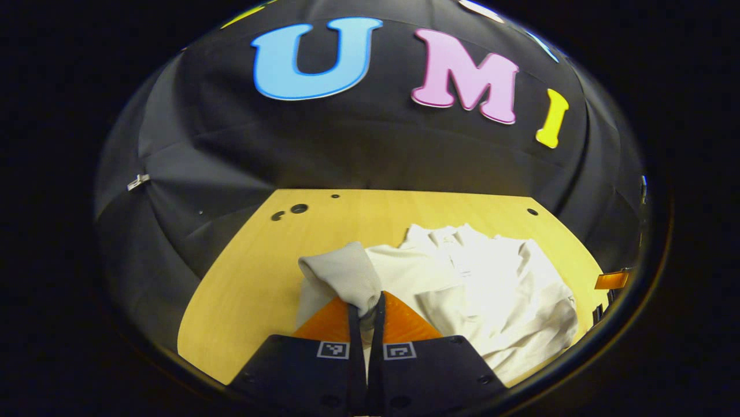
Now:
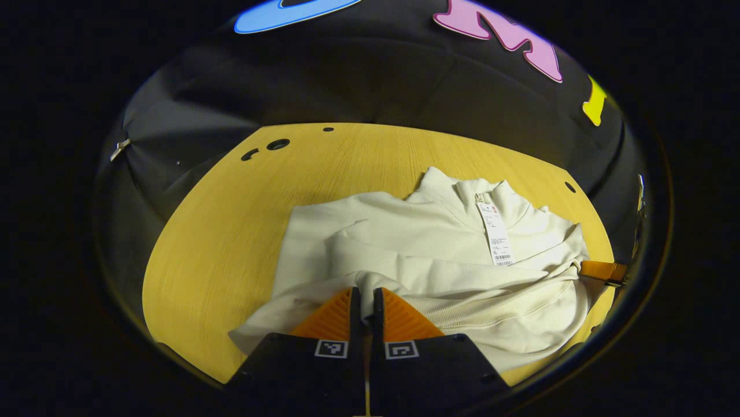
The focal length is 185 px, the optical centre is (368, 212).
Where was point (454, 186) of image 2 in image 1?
[429, 235]
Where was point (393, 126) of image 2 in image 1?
[382, 190]
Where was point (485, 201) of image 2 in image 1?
[450, 241]
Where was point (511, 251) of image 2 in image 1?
[472, 274]
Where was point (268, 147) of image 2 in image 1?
[291, 210]
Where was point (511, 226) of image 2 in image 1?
[470, 255]
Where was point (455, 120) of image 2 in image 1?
[429, 181]
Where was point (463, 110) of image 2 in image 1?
[434, 173]
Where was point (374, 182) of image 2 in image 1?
[376, 237]
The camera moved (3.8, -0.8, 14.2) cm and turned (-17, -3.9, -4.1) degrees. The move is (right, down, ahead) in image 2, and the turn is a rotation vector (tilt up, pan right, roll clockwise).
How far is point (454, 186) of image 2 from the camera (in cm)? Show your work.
Match in image 1: (429, 235)
Lens distortion: too large to triangulate
Estimated depth ≈ 25.1 cm
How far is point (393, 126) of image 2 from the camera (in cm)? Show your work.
Match in image 1: (382, 190)
Lens distortion: too large to triangulate
Estimated depth ≈ 42.3 cm
